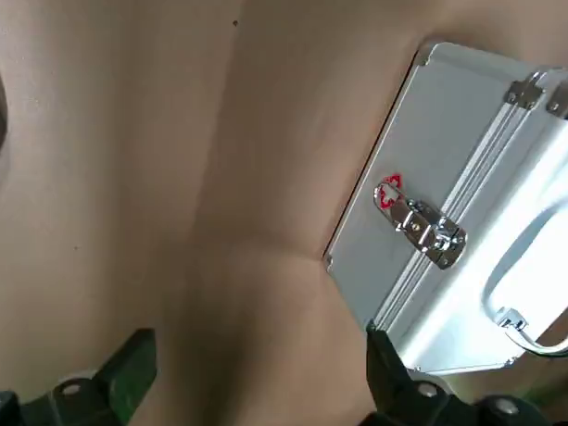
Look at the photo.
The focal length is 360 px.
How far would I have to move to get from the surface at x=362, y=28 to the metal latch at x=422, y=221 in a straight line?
roughly 159 millimeters
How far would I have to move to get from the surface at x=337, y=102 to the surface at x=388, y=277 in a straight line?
roughly 157 millimeters
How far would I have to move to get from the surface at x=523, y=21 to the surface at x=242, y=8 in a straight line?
roughly 258 millimeters
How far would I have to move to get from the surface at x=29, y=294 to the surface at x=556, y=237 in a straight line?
roughly 429 millimeters
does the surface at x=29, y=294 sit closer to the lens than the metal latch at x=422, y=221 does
no
